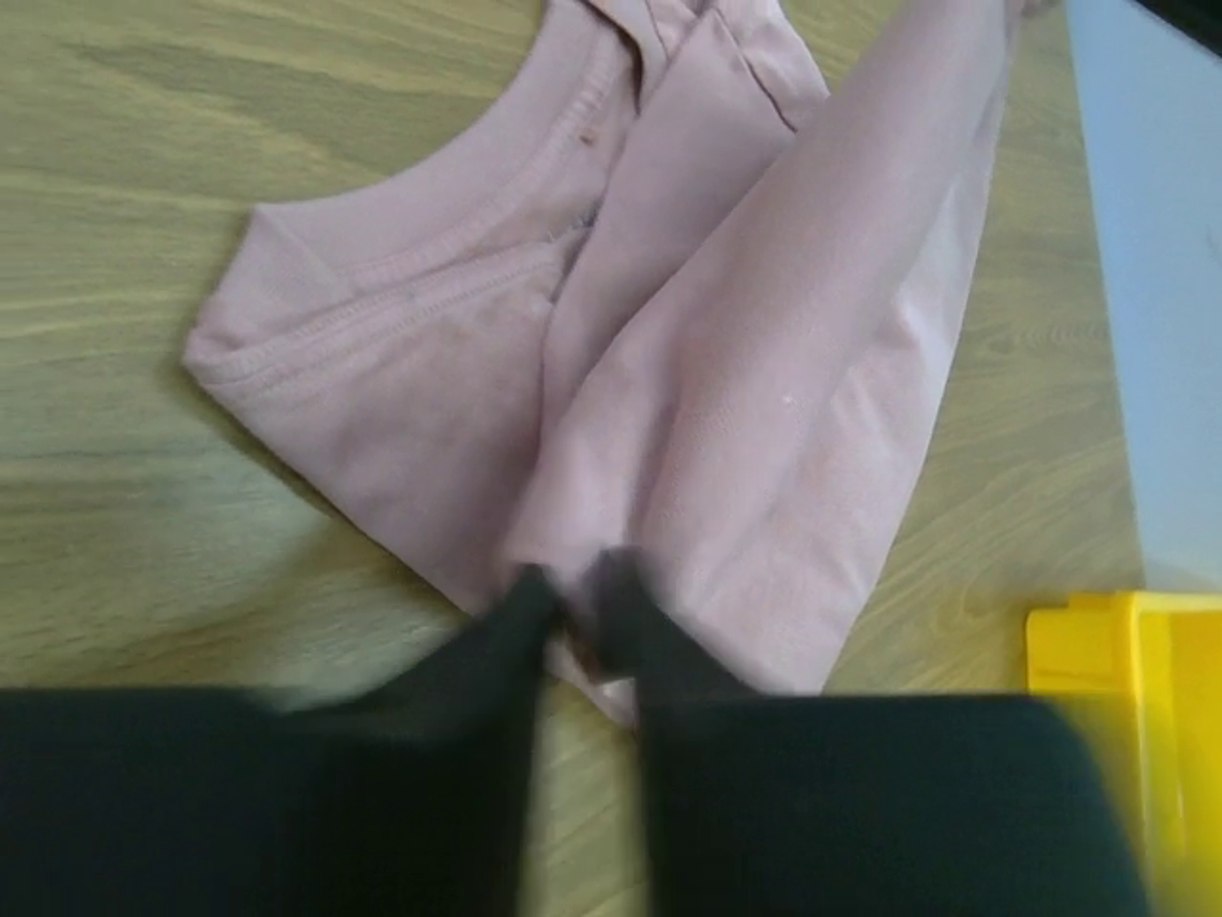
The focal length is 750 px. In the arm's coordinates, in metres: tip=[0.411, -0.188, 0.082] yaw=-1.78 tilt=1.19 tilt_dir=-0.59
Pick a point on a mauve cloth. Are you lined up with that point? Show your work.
Mauve cloth: at (697, 381)
Spot straight below the gripper: (426, 569)
Error right in the image: about 0.050 m
Error up in the image: about 0.049 m
Image right, in the arm's axes = (cos(yaw), sin(yaw)) = (cos(-1.78), sin(-1.78)) = (-0.208, -0.978)
Image up, in the arm's axes = (-sin(yaw), cos(yaw)) = (0.978, -0.208)
Move = error right * image right + error up * image up = 0.050 * (-0.208, -0.978) + 0.049 * (0.978, -0.208) = (0.038, -0.059) m
Goal = tip + move = (0.411, -0.188) + (0.038, -0.059) = (0.449, -0.247) m
Length of the move = sqrt(0.038^2 + (-0.059)^2) = 0.070 m
Lined up (within 0.02 m)? 0.070 >= 0.02, so no
